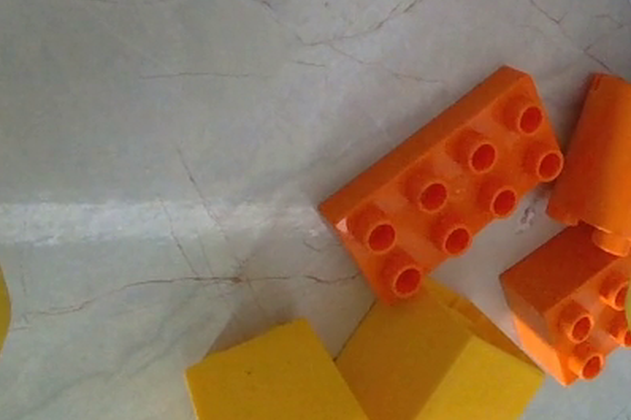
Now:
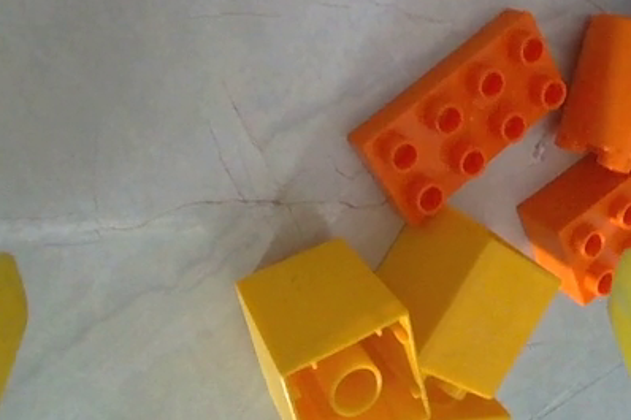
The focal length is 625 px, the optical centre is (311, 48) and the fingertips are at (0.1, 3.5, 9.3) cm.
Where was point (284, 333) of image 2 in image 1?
out of view
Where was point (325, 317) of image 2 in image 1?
out of view
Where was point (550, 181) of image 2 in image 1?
[538, 248]
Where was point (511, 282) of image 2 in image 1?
[491, 382]
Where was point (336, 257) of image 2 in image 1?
[297, 346]
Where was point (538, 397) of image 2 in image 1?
out of view
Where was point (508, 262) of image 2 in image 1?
[489, 359]
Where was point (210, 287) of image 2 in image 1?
[156, 372]
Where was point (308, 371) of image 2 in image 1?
out of view
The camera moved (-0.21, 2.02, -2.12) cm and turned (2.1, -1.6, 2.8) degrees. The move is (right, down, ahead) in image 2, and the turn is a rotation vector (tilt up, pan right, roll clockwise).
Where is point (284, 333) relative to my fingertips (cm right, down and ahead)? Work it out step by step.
Same point in image 1: out of view, so can't triangulate
Depth by eye ~ 14.2 cm
Right of the camera = (x - centre x) * depth / focal length = (284 - 311) * 14.2 / 625 = -0.6 cm
Down from the camera = (y - centre y) * depth / focal length = (333 - 48) * 14.2 / 625 = 6.5 cm
From the fingertips = (right, down, depth) - fingertips = (-0.6, 6.5, 14.2) - (0.1, 3.5, 9.3) = (-0.7, 3.0, 4.9) cm
Between the fingers? no
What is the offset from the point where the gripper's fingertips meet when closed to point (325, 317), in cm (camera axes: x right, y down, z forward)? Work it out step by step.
Same point in image 1: out of view, so can't triangulate
Depth by eye ~ 14.4 cm
Right of the camera = (x - centre x) * depth / focal length = (325 - 311) * 14.4 / 625 = 0.3 cm
Down from the camera = (y - centre y) * depth / focal length = (317 - 48) * 14.4 / 625 = 6.2 cm
From the fingertips = (right, down, depth) - fingertips = (0.3, 6.2, 14.4) - (0.1, 3.5, 9.3) = (0.2, 2.7, 5.1) cm
Between the fingers? no
